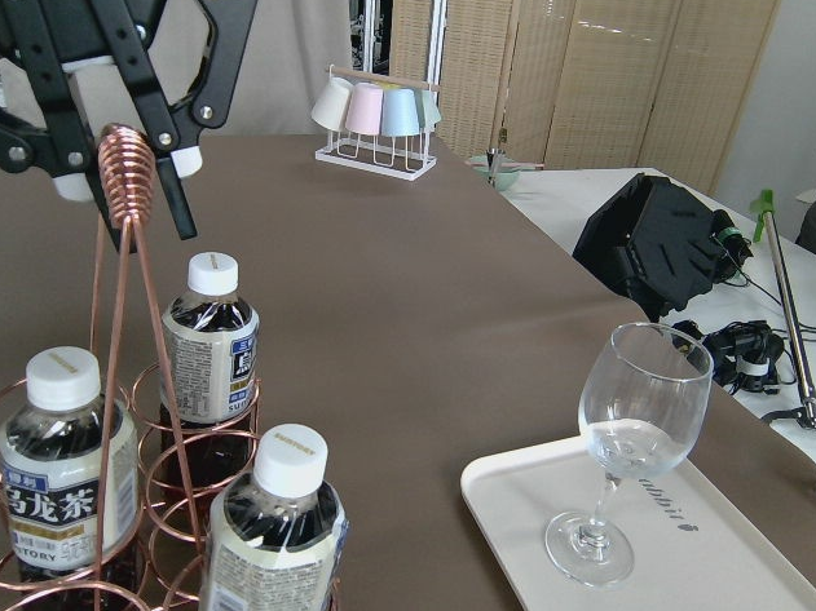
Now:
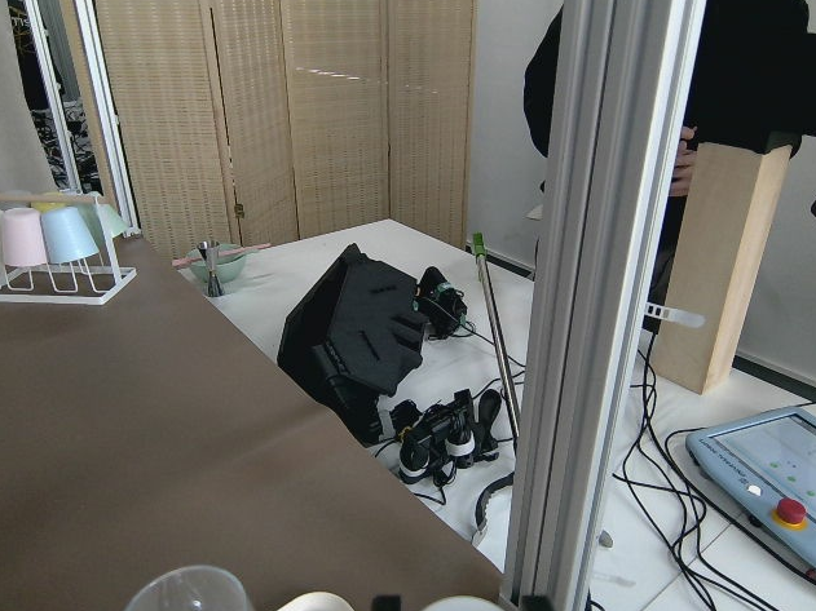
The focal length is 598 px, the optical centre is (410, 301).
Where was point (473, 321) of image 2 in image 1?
[749, 274]
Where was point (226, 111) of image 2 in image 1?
[518, 36]
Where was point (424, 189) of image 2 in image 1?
[678, 152]
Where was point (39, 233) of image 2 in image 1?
[379, 107]
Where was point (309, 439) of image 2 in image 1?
[613, 320]
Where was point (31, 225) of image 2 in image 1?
[375, 99]
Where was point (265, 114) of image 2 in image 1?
[546, 46]
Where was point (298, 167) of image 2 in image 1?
[559, 105]
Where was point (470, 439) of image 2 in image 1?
[765, 363]
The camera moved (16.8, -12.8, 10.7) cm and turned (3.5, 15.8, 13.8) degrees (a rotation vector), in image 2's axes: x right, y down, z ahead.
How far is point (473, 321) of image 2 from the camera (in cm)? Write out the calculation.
In image 1: (749, 274)
Lens distortion: small
With the camera's turn undone = (749, 274) rotated by (-3.5, -15.8, -13.8) degrees = (547, 258)
Shift in x = 547 − 473 = 74 px
Pixels from centre = 547 − 410 = 137 px
Depth = (focal length × move right − pixels from centre × move ahead) ÷ shift = (598 × 16.8 − 137 × 10.7) ÷ 74 = (10046.4 − 1465.9) ÷ 74 = 8580.5 ÷ 74 = 116.0 cm
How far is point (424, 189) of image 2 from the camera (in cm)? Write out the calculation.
In image 1: (678, 152)
Lens distortion: small
With the camera's turn undone = (678, 152) rotated by (-3.5, -15.8, -13.8) degrees = (462, 164)
Shift in x = 462 − 424 = 38 px
Pixels from centre = 462 − 410 = 52 px
Depth = (focal length × move right − pixels from centre × move ahead) ÷ shift = (598 × 16.8 − 52 × 10.7) ÷ 38 = (10046.4 − 556.4) ÷ 38 = 9490 ÷ 38 = 249.7 cm
